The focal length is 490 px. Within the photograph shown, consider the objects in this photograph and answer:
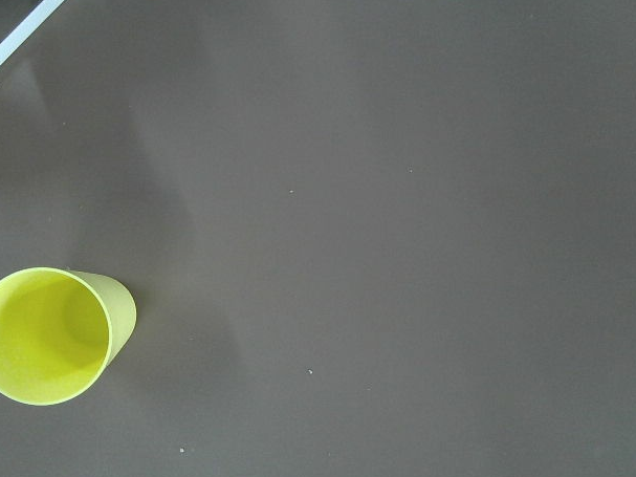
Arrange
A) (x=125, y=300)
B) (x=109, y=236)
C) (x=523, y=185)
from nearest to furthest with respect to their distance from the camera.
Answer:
(x=125, y=300)
(x=109, y=236)
(x=523, y=185)

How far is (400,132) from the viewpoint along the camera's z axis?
35.7 cm

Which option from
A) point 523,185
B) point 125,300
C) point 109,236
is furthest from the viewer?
point 523,185

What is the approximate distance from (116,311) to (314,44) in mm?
227

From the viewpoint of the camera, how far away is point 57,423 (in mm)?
337

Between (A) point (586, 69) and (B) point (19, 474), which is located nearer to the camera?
(B) point (19, 474)

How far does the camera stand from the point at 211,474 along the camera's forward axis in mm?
345

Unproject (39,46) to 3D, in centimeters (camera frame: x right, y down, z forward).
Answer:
(-19.4, -13.3, 33.7)

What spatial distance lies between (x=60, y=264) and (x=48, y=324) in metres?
0.043

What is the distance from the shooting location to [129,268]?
0.341 m

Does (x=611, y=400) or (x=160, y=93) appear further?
(x=611, y=400)

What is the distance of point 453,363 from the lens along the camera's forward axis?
359mm

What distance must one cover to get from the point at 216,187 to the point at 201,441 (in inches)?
7.14

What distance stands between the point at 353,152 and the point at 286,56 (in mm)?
84

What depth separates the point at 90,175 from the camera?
339mm

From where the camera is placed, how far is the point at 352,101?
0.354 meters

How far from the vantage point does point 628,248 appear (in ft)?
1.213

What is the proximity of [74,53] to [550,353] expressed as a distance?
40.6cm

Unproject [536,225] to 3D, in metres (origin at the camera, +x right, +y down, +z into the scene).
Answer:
(0.163, -0.009, 0.364)

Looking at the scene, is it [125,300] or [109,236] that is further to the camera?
[109,236]

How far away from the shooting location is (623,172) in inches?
14.56

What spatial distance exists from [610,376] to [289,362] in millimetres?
243

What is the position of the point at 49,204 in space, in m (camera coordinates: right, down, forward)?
(-0.186, -0.023, 0.337)
